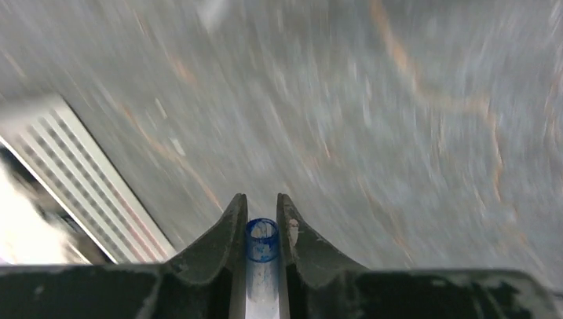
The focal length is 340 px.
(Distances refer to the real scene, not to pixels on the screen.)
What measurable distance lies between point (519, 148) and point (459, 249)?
0.123m

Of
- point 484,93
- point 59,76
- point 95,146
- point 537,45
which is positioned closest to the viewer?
point 537,45

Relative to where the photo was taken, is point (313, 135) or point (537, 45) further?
point (313, 135)

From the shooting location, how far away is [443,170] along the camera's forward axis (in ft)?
0.911

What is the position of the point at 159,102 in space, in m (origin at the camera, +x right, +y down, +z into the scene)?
(-0.120, -0.056, 0.329)

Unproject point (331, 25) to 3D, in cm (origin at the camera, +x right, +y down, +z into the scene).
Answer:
(3.4, -9.2, 23.3)

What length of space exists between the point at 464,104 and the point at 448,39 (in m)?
0.049

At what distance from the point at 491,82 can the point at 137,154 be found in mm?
351

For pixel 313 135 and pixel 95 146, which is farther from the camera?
pixel 95 146

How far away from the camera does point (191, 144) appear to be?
1.159ft

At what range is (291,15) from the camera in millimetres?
237

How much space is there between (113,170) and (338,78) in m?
0.310

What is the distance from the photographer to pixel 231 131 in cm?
32.4

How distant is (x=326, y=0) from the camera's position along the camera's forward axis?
0.224 meters

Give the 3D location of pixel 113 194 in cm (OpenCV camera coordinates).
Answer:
(-21.0, 4.3, 41.4)

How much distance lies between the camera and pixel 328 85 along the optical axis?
26.2 centimetres

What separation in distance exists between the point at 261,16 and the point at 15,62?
30.1 centimetres

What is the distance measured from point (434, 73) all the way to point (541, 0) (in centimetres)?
6.4

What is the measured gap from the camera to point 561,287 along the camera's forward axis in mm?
318

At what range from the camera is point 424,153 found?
0.274 m

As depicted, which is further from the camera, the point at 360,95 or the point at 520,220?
the point at 520,220

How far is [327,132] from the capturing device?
29.0cm

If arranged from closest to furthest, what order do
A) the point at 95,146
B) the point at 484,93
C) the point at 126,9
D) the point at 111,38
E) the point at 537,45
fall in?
the point at 537,45, the point at 484,93, the point at 126,9, the point at 111,38, the point at 95,146
